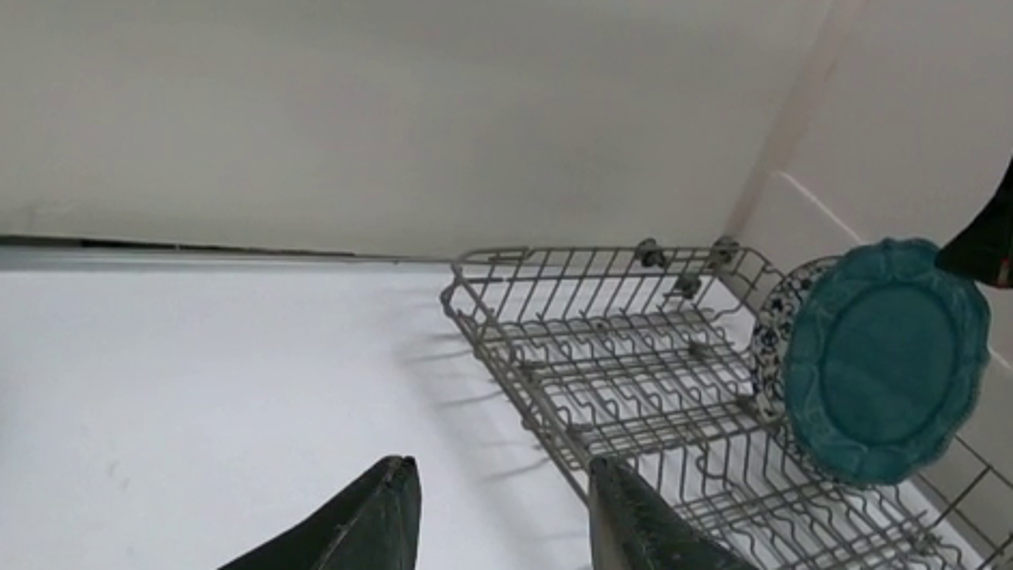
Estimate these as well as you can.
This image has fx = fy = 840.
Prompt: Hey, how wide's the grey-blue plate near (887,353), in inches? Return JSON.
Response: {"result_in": 6.3}

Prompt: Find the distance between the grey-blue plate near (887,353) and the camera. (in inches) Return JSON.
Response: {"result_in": 27.1}

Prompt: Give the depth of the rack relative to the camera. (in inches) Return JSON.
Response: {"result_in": 34.7}

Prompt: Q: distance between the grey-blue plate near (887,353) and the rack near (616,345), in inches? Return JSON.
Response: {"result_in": 11.1}

